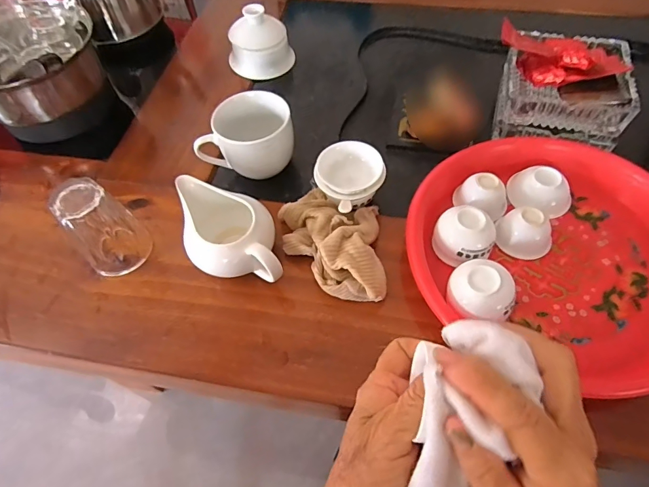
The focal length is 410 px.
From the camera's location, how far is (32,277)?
16.09 inches

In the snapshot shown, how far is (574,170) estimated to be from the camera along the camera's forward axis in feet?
1.362

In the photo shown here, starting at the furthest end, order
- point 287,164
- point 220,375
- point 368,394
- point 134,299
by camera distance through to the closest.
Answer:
point 287,164, point 134,299, point 220,375, point 368,394

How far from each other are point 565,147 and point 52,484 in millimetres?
1227

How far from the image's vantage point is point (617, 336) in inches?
12.86

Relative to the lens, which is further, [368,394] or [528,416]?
[368,394]

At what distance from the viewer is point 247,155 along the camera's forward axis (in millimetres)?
418

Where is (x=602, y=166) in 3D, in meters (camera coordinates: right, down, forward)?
(0.276, -0.076, 0.406)

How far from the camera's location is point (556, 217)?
0.405 metres

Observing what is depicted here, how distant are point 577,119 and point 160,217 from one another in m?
0.437

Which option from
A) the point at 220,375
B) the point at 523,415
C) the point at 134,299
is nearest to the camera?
the point at 523,415

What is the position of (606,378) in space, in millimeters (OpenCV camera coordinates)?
(211, 101, 300)

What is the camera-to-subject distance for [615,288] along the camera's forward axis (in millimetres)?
351

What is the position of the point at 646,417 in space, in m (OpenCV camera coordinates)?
(0.238, 0.129, 0.294)

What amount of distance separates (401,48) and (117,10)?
1.278 ft

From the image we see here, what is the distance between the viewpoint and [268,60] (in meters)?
0.546

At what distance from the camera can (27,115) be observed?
49.1cm

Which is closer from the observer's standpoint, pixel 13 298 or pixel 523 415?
pixel 523 415

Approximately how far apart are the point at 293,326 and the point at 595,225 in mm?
303

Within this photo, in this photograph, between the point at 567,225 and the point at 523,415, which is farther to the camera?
the point at 567,225

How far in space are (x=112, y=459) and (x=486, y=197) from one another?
1.035 m

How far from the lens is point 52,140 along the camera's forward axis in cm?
51.6

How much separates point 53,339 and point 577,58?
0.571 meters
